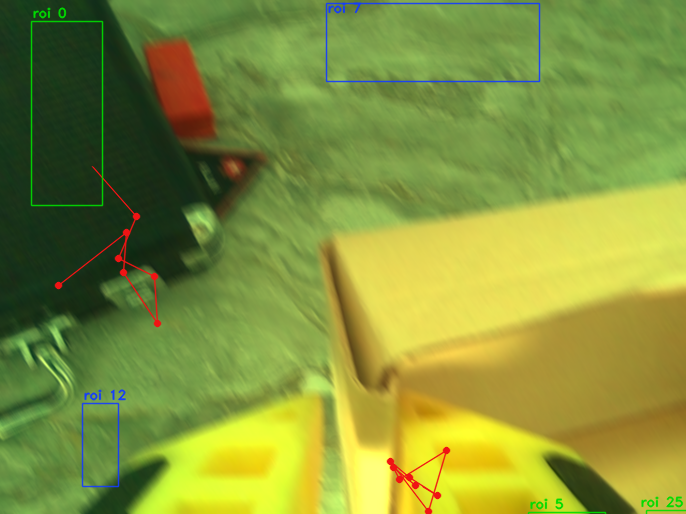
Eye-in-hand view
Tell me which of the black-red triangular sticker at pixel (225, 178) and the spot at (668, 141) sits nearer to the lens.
black-red triangular sticker at pixel (225, 178)
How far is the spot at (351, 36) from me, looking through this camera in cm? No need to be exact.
35
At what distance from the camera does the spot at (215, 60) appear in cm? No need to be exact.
32
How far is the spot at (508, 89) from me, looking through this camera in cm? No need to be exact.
37
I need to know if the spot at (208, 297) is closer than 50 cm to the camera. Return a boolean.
true
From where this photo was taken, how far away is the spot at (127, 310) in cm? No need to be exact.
25
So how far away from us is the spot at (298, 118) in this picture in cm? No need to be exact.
32
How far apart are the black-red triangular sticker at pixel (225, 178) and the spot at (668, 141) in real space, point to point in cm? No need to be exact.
40
